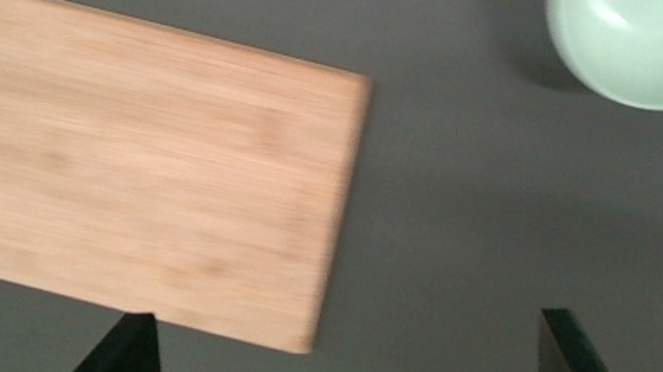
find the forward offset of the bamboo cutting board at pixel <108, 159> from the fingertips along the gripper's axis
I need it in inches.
12.6 inches

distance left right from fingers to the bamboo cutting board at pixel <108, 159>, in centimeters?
left by 20.2 centimeters

